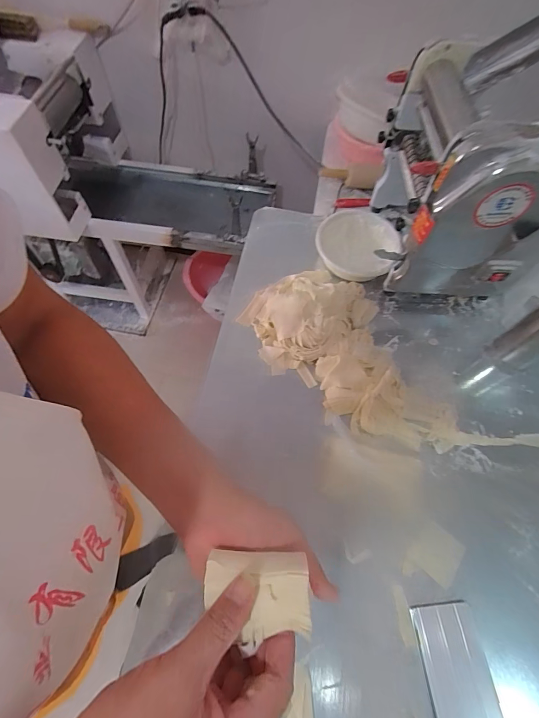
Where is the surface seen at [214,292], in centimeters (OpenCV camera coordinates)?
(-23.2, -28.3, 146.0)

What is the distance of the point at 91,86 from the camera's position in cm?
104.4

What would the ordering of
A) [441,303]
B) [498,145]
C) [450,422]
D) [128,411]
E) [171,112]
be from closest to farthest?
[128,411] → [498,145] → [450,422] → [441,303] → [171,112]

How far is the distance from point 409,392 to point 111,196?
1304 mm

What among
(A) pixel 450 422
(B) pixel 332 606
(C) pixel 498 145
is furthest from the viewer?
(A) pixel 450 422

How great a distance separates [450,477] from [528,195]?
47.8cm

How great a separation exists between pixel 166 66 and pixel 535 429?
1360mm

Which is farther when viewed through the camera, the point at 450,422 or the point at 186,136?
the point at 186,136

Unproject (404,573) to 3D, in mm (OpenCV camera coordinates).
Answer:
(212, 337, 552)

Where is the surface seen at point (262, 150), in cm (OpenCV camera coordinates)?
(-2.6, -75.2, 123.8)

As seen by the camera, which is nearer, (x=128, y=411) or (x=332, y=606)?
(x=128, y=411)

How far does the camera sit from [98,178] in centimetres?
136.6

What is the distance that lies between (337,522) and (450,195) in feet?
1.814

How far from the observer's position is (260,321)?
2.448ft

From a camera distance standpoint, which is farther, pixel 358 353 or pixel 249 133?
pixel 249 133

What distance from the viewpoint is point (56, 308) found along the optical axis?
324mm

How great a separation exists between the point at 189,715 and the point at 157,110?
4.932 ft

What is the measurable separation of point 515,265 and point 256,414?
58.5cm

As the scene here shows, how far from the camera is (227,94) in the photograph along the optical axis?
1094mm

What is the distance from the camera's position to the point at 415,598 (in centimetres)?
54.6

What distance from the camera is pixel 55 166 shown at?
967mm

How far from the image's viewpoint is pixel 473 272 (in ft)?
2.315

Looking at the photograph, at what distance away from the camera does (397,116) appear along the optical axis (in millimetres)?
723
